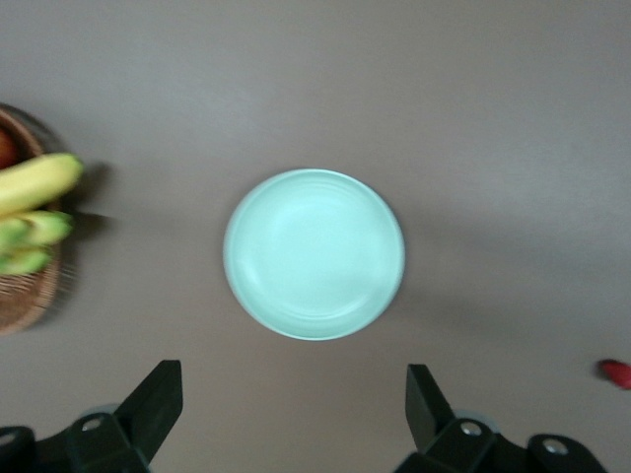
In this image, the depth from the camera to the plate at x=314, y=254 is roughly 45.1 centimeters.
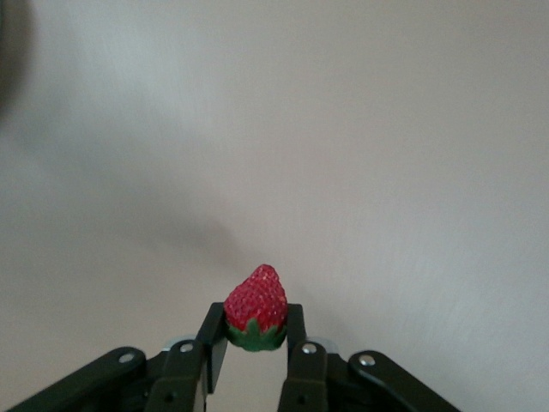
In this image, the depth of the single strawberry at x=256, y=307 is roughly 14.0 centimeters.
